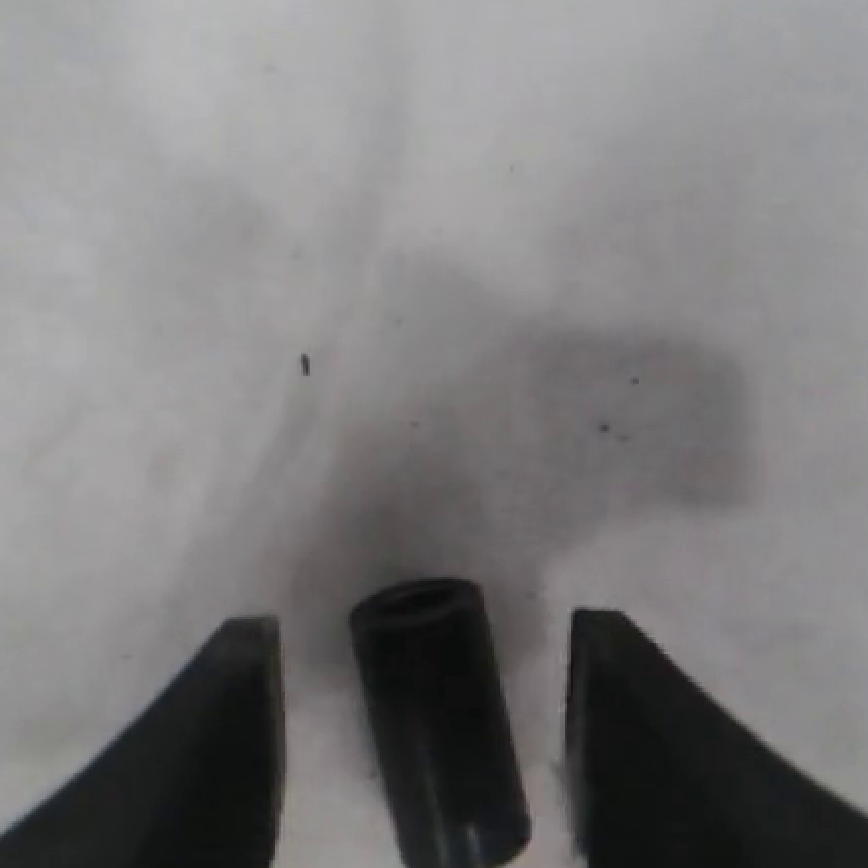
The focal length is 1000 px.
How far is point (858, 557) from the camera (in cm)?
14.8
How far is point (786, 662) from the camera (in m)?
0.147
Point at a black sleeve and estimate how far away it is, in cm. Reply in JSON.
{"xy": [438, 733], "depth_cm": 12.2}
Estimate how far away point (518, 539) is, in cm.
13.8
